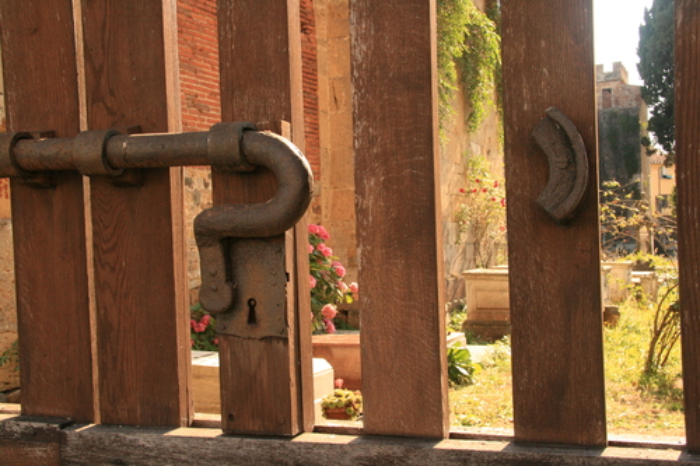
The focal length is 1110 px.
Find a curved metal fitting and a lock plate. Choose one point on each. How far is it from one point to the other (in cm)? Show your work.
Curved metal fitting: at (252, 213), depth ≈ 107.4 cm
Lock plate: at (256, 288), depth ≈ 110.6 cm
Gap in the image plane ≈ 7.5 cm
Depth gap = 110.6 − 107.4 = 3.2 cm
Straight-line distance = √(gap in the image plane² + depth gap²) = √(7.5² + 3.2²) = 8.2 cm
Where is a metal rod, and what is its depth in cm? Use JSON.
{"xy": [137, 149], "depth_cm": 110.8}
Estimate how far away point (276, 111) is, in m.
1.103
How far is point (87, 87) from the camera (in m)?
1.177
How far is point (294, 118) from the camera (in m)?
1.109
